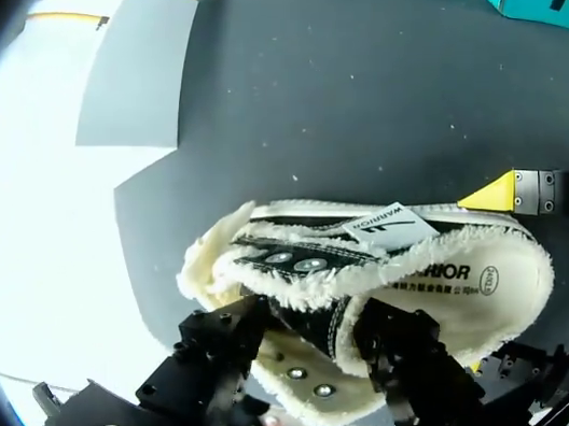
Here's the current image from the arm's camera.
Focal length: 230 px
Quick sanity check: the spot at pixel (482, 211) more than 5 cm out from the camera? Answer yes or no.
yes
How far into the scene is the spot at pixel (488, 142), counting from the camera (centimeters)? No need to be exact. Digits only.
9
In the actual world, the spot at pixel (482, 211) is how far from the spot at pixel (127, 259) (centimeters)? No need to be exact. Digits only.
66
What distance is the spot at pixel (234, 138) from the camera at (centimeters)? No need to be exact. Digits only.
21
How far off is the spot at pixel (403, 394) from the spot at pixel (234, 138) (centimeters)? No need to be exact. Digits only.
22
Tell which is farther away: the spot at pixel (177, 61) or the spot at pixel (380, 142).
spot at pixel (177, 61)
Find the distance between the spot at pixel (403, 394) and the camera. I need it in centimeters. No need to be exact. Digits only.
4
